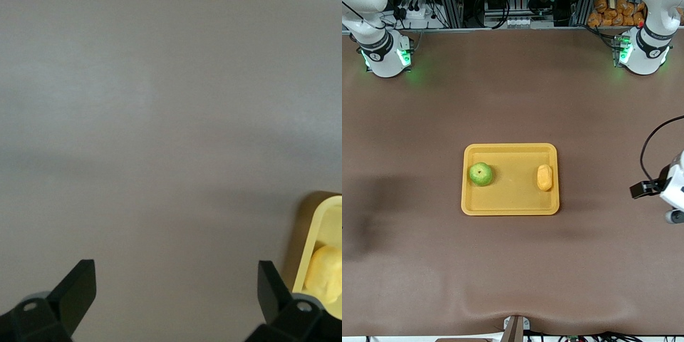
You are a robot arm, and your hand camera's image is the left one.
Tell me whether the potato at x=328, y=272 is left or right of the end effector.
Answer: Right, judging by the image.
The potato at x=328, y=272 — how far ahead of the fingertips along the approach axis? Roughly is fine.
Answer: Approx. 23 cm.
